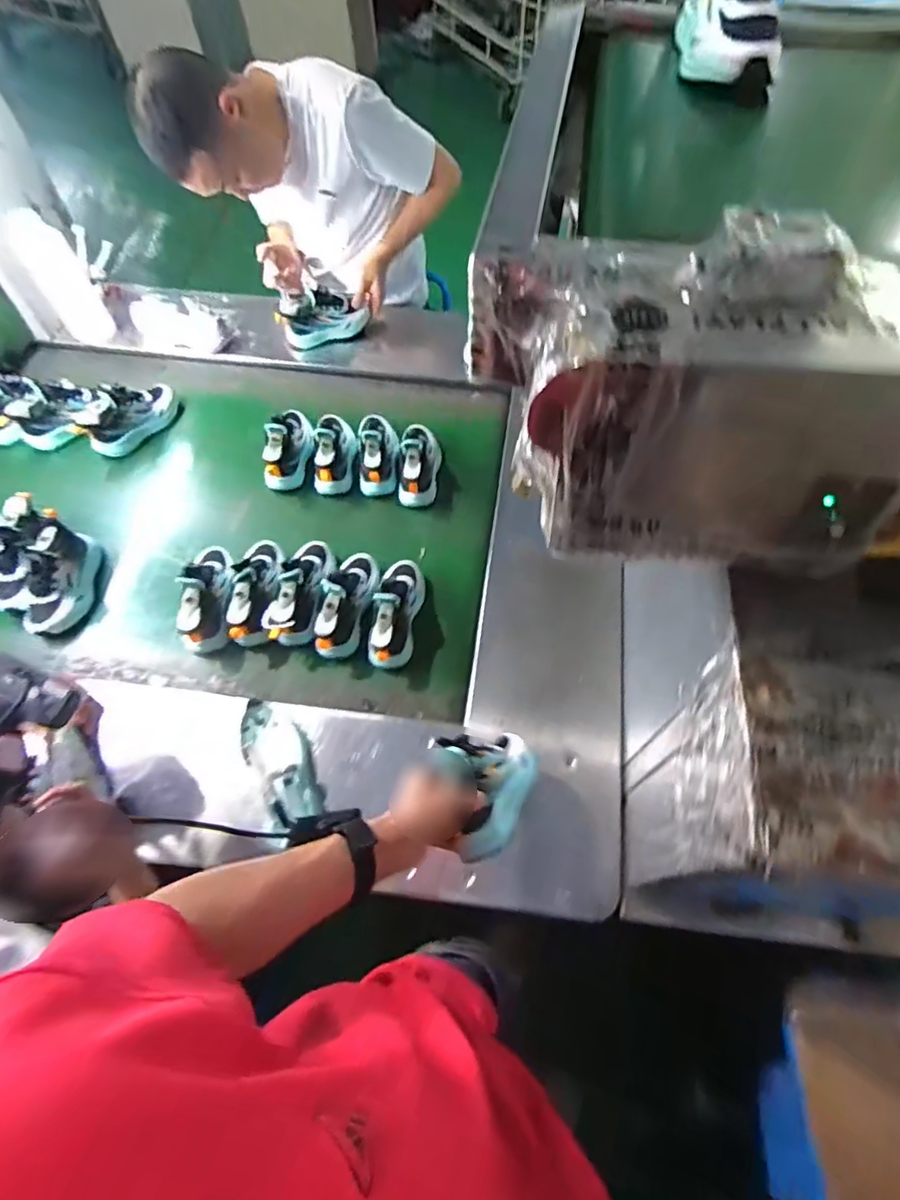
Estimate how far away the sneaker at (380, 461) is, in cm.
111.8
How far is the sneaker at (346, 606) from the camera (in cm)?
94.6
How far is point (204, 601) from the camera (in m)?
0.890
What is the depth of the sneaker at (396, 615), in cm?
93.3
